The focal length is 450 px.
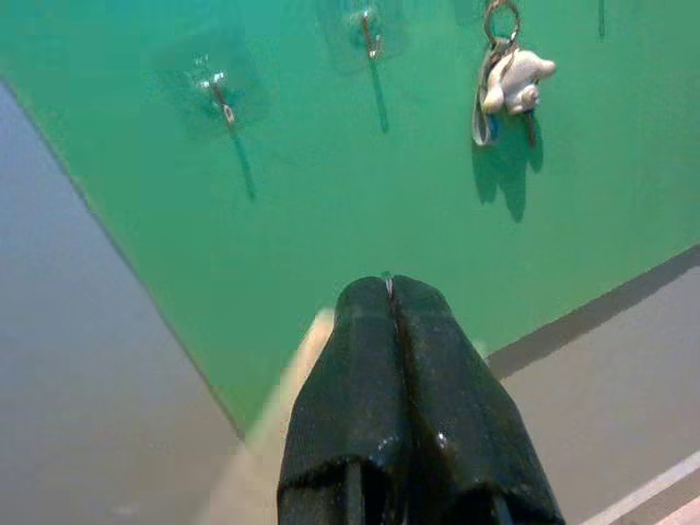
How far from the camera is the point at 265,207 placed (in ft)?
0.981

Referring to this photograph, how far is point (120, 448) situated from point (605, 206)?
1.504 feet

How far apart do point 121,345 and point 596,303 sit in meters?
0.447

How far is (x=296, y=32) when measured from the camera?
265 mm

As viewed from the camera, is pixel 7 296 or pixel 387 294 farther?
pixel 7 296

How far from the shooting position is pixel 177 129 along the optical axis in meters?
0.264

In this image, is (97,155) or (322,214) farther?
(322,214)

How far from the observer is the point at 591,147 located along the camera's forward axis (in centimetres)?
37.1

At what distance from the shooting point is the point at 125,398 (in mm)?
325

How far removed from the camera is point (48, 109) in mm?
239

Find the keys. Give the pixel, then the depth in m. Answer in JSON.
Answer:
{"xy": [505, 89], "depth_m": 0.306}

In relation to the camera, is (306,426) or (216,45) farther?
(216,45)

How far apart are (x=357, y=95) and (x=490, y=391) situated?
26.1 cm

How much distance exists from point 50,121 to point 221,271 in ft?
0.426

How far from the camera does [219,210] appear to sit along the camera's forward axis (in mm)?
290

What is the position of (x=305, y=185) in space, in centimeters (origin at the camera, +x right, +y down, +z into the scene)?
(-3.3, -5.2, 30.2)

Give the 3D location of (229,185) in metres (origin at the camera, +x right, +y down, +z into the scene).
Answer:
(-0.081, -0.049, 0.286)

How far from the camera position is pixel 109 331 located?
30.1 cm
